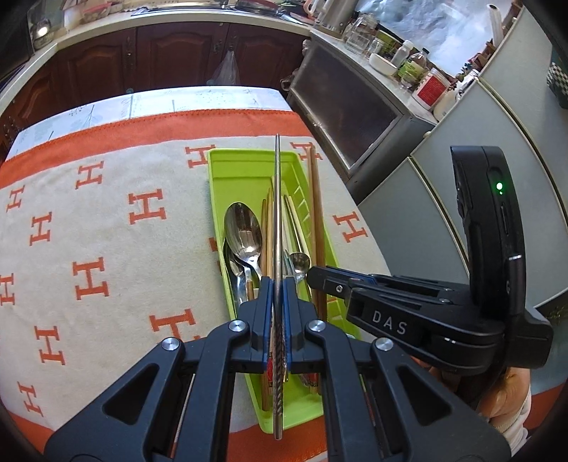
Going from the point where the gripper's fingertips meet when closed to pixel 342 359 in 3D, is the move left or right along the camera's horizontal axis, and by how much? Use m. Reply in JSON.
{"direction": "right", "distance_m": 0.021}

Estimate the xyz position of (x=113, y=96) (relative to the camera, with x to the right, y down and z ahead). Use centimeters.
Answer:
(-69.3, -53.3, 60.4)

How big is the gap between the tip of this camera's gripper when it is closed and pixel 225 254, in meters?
0.108

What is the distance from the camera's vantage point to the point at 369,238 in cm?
31.4

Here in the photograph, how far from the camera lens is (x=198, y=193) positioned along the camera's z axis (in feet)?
0.854

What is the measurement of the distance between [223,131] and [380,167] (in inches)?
21.74

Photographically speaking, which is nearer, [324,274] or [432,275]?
[324,274]

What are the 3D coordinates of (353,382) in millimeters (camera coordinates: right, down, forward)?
(22, 46, 48)

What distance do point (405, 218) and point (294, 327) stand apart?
2.087ft

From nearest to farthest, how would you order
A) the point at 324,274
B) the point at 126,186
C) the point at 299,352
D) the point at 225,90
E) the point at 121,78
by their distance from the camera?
the point at 299,352 < the point at 324,274 < the point at 126,186 < the point at 225,90 < the point at 121,78

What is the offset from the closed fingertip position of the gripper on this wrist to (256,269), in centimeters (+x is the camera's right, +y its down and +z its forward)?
(-2.2, 1.3, 8.9)

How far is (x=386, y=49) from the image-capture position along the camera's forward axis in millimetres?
624

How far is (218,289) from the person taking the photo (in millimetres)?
215

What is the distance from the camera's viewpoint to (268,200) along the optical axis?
0.913ft

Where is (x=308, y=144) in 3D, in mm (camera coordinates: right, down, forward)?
(55, -143, 375)

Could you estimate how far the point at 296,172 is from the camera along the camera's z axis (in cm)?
28.1

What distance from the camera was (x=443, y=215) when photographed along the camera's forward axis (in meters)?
0.467

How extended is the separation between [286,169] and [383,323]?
25.3 centimetres

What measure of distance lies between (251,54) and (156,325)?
100.9cm

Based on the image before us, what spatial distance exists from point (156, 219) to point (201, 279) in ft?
0.290

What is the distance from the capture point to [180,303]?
0.638 ft

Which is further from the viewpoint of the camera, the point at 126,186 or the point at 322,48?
the point at 322,48

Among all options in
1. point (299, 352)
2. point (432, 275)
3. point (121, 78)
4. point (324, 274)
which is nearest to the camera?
point (299, 352)

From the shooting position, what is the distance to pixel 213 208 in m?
0.204

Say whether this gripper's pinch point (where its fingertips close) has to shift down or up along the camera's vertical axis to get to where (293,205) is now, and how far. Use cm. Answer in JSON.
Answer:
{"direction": "up", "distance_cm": 5.8}

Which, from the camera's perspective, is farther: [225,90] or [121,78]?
[121,78]

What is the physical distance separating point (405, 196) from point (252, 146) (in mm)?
488
